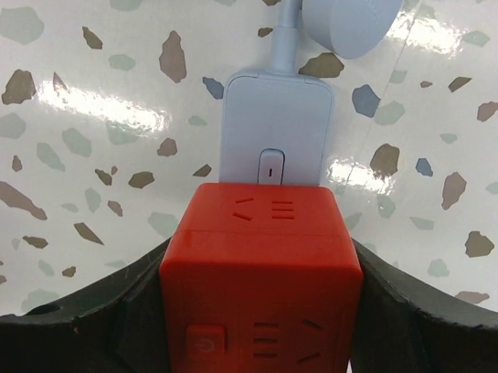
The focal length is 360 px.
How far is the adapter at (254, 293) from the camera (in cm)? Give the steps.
Actual size: about 5.7 cm
Opposite edges: (163, 290), (358, 297)
Size in pixels = sqrt((358 - 163)^2 + (297 - 290)^2) = 195 px
Depth = focal length * actual size / size in pixels = 360 * 5.7 / 195 = 10.5 cm
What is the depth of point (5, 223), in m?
0.20
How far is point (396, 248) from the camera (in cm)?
20.3
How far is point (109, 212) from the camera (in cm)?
19.2
